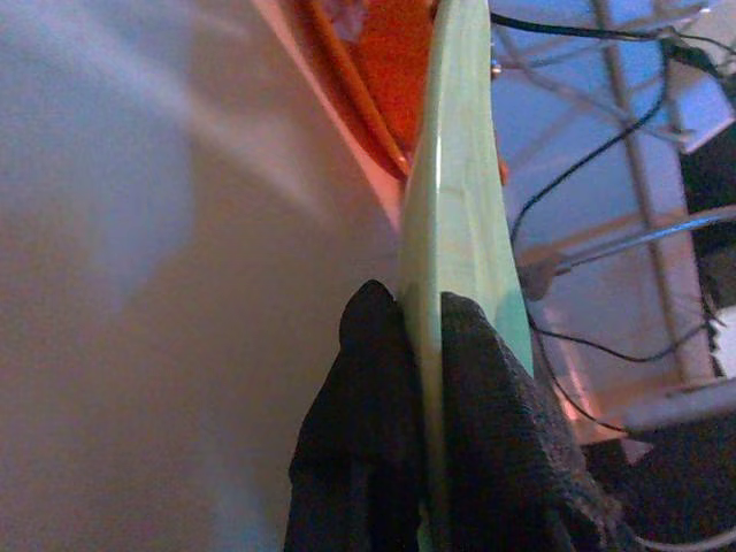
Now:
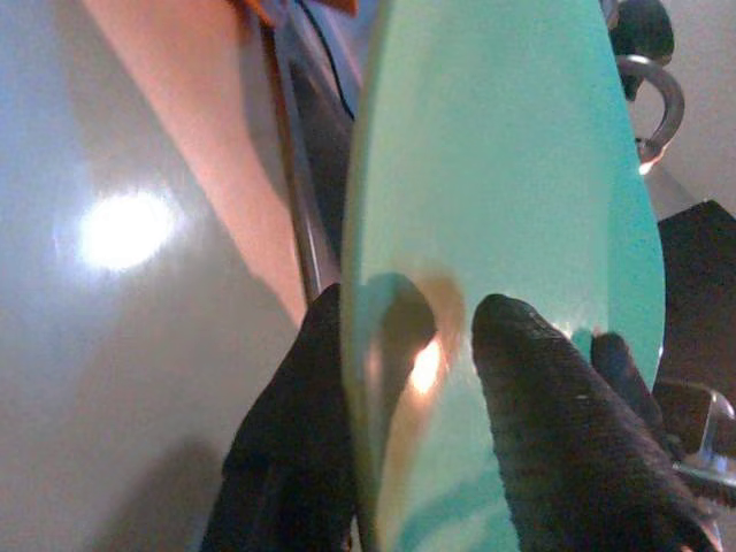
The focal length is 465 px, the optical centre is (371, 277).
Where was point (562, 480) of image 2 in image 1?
on the gripper
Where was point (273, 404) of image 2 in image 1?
on the gripper
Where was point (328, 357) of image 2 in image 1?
on the gripper
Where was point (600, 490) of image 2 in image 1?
on the gripper
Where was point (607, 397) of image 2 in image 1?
on the gripper
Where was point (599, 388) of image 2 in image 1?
on the gripper
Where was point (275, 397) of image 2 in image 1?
on the gripper
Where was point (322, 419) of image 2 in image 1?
on the gripper
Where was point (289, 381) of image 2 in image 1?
on the gripper
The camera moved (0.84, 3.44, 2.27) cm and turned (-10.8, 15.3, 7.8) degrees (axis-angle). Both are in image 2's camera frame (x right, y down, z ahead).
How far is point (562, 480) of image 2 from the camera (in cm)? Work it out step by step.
Match in image 1: it moves with the camera, so can't triangulate
Estimated depth ≈ 6.0 cm
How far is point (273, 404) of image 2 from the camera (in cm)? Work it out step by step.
Match in image 1: it moves with the camera, so can't triangulate
Estimated depth ≈ 6.5 cm
